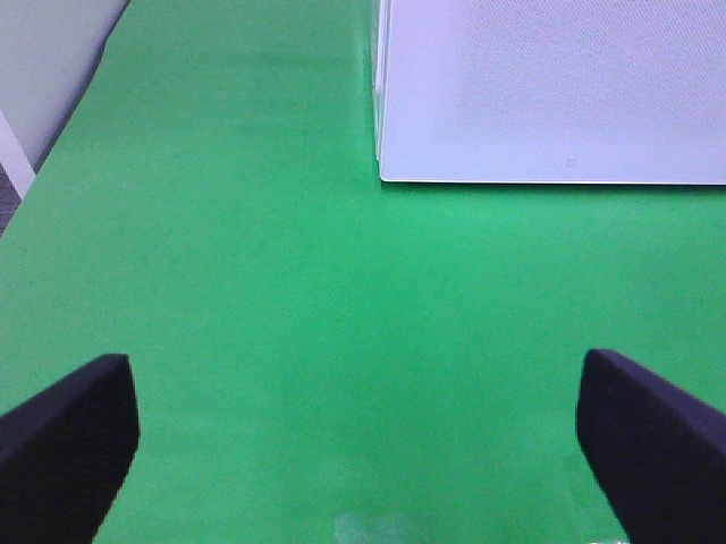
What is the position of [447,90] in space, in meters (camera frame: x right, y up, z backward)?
(0.068, 0.124, -0.443)

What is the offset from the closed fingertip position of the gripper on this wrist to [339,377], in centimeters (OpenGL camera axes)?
(-1.5, -6.0, -27.2)

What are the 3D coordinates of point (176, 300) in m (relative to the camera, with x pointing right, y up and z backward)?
(-0.144, -0.042, -0.439)

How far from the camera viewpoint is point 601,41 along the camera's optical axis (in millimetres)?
417

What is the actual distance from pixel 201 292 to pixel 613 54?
36.4 centimetres

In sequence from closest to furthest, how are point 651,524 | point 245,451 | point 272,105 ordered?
point 651,524
point 245,451
point 272,105

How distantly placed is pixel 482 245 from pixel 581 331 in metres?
0.104

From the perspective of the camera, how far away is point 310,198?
1.681 feet

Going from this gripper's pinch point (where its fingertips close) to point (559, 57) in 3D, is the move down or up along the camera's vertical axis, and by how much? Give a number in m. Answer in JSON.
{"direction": "up", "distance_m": 0.175}

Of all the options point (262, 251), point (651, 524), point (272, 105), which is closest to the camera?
point (651, 524)

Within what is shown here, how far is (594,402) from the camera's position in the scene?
11.4 centimetres

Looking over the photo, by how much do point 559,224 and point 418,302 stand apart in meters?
0.151

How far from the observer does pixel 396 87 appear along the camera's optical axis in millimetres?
433

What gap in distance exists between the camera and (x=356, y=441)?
0.362 m

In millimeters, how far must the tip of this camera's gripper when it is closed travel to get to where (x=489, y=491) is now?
260

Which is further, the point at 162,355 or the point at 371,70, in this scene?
the point at 371,70

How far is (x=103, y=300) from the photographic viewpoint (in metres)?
0.439

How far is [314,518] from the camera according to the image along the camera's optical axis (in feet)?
1.089

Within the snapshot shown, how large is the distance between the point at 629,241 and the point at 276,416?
0.320 metres

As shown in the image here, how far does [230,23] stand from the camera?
732 mm

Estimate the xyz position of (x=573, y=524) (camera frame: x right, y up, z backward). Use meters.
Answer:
(0.123, -0.161, -0.328)

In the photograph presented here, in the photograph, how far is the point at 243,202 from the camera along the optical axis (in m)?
0.511

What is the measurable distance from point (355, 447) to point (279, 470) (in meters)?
0.049

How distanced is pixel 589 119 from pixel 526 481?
28.9cm

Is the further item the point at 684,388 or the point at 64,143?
the point at 64,143

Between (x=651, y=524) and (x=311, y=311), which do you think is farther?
(x=311, y=311)

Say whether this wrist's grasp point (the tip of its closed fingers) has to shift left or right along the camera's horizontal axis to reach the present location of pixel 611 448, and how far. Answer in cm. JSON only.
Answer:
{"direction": "right", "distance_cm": 4.8}
